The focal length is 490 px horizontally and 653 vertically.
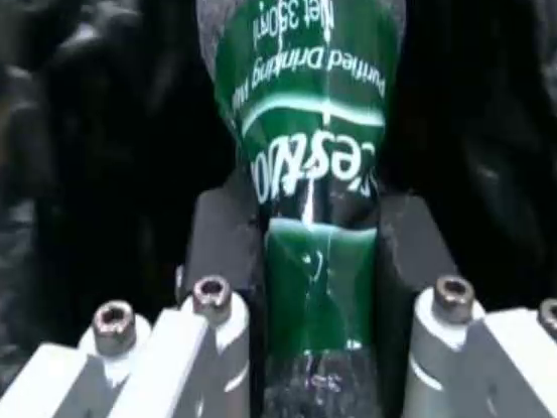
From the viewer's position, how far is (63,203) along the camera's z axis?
22.6 cm

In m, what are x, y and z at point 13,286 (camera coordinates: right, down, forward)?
(-0.122, 0.027, 0.221)

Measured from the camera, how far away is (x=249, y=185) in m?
0.119

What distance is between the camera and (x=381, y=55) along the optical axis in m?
0.115

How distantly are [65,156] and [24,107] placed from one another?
2.4 centimetres

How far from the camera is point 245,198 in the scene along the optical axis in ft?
0.376

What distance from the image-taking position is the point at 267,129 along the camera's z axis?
0.111m

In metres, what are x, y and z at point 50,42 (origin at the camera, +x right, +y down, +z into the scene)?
(-0.094, -0.052, 0.197)

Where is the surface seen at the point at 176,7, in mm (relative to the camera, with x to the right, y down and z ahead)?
(-44, -65, 209)

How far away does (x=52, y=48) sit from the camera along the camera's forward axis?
0.200 meters

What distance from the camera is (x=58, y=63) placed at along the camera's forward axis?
0.659 ft

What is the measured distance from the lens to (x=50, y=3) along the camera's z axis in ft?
0.614

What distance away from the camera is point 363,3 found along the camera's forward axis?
112mm
